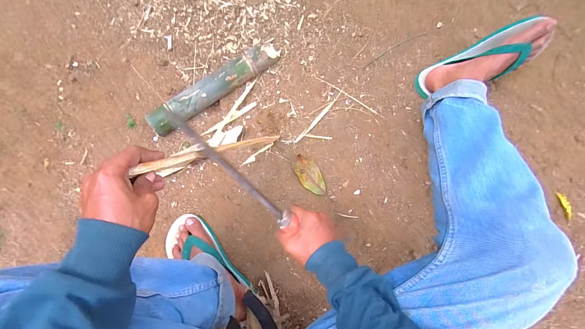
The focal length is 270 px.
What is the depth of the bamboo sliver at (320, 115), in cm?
64.1
